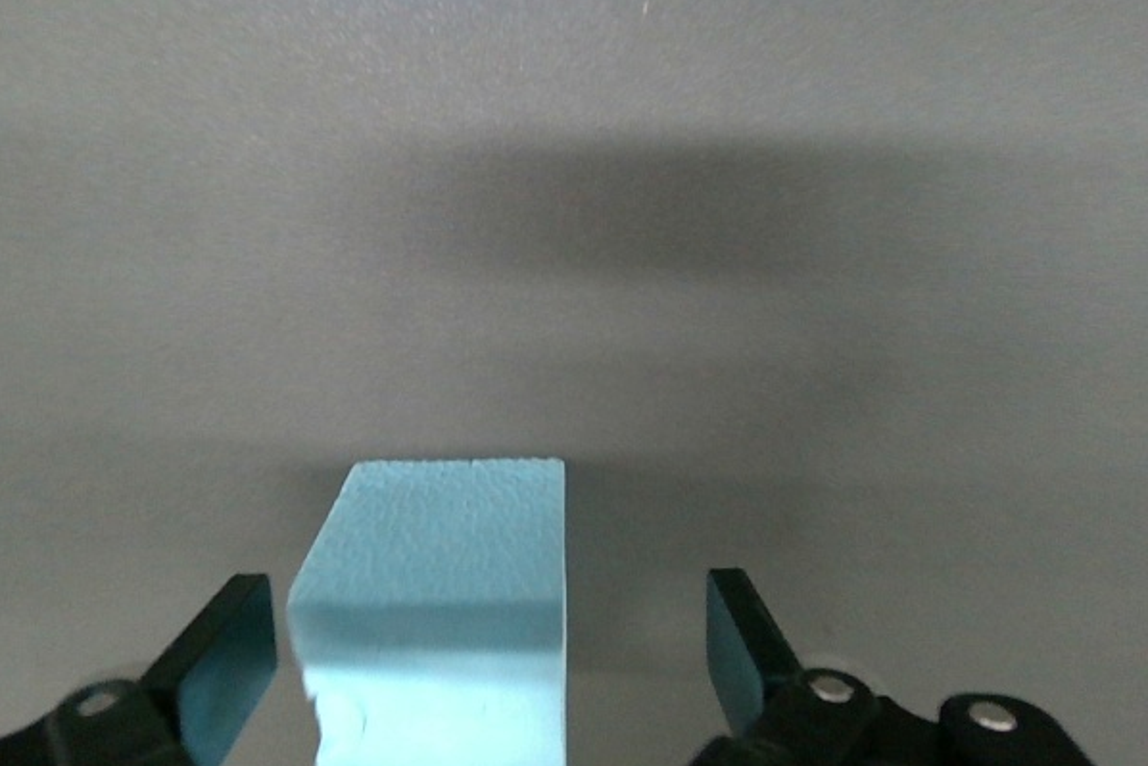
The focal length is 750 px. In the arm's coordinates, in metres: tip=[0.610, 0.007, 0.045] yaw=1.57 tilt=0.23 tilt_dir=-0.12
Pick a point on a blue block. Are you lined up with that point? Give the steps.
Blue block: at (432, 609)
Where the gripper would land: (493, 619)
Gap right in the picture ≈ -0.010 m
Gap up in the picture ≈ 0.015 m
Picture right, in the arm's axes = (cos(yaw), sin(yaw)) = (cos(1.57), sin(1.57)) = (0.001, 1.000)
Picture up, in the arm's axes = (-sin(yaw), cos(yaw)) = (-1.000, 0.001)
Move = gap right * picture right + gap up * picture up = -0.010 * (0.001, 1.000) + 0.015 * (-1.000, 0.001) = (-0.015, -0.010) m
Target = tip + move = (0.610, 0.007) + (-0.015, -0.010) = (0.595, -0.003) m
Distance to move = sqrt((-0.015)^2 + (-0.010)^2) = 0.018 m
Lined up (within 0.02 m)? 0.018 < 0.02, so yes
